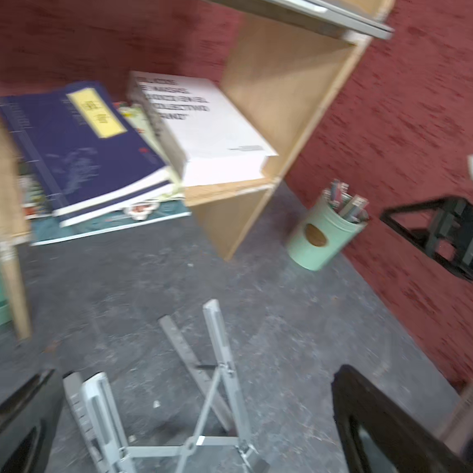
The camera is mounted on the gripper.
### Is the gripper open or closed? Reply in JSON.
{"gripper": "open"}

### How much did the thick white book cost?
Can't tell from the photo.

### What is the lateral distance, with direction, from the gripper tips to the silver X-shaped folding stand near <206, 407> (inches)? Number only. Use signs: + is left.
-0.5

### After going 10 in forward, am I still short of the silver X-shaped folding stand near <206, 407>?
nope

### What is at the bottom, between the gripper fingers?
It is a silver folding stand with crossed legs.

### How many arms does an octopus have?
An octopus has eight arms.

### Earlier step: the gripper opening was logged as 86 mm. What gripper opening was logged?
86 mm.

